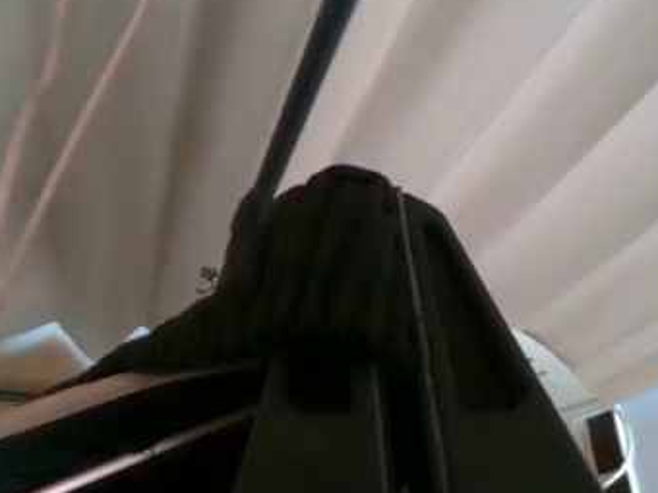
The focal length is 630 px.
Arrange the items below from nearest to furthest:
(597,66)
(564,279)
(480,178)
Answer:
(597,66), (480,178), (564,279)

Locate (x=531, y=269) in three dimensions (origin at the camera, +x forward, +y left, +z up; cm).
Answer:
(96.3, -31.4, -3.7)

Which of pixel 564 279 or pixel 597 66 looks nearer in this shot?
pixel 597 66

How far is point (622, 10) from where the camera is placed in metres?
0.553

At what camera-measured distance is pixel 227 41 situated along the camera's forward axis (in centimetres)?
62.2

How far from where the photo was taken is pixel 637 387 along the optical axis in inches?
52.62

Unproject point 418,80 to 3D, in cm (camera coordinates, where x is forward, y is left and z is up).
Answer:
(66.3, -9.6, 17.8)

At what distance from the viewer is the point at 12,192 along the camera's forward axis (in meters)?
0.861

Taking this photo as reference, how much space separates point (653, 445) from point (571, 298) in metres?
0.577

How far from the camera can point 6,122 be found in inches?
29.61

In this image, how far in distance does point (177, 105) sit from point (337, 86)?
8.01 inches

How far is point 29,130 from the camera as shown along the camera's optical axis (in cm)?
78.4

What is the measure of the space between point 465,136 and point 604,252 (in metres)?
0.356

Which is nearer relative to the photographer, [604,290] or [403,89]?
[403,89]

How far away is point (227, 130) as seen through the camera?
72.0 cm

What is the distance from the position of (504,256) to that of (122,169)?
0.557 metres

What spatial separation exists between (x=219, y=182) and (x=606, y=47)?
1.548 feet

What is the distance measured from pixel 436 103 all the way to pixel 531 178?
6.95 inches

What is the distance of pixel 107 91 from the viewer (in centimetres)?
67.1

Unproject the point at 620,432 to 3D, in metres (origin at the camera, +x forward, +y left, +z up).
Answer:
(1.460, -0.690, -0.442)

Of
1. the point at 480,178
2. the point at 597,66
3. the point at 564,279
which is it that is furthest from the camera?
the point at 564,279

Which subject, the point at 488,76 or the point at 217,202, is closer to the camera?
the point at 488,76

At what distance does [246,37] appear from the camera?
606 millimetres
